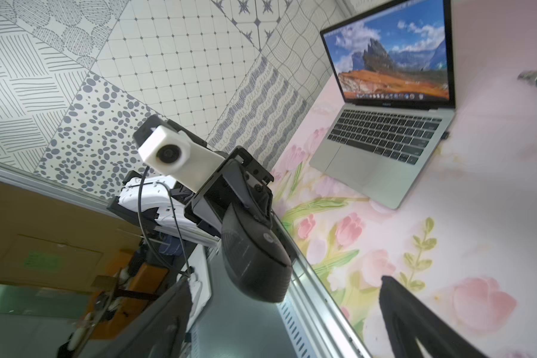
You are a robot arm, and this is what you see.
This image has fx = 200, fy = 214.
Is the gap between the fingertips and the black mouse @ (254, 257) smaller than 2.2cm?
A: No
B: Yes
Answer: A
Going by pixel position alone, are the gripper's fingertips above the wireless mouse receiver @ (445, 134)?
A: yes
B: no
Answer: B
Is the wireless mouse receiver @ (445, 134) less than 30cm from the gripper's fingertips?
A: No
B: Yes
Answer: A
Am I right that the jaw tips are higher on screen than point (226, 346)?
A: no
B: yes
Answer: B
